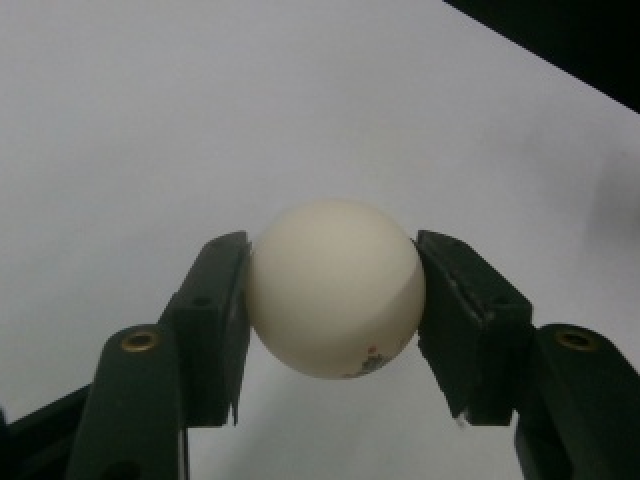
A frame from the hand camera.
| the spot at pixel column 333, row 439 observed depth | 174mm. |
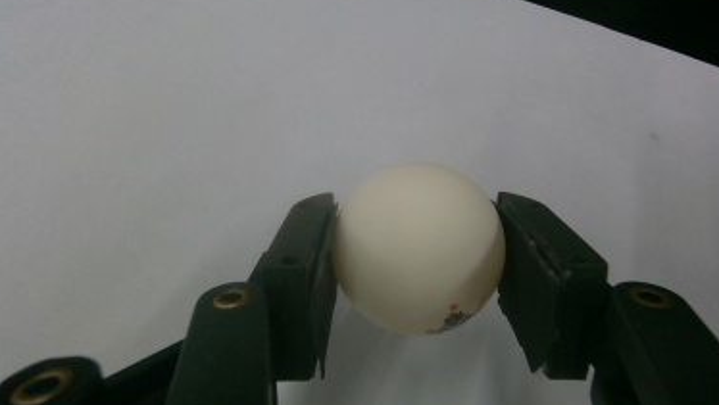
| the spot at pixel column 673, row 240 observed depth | 156mm. |
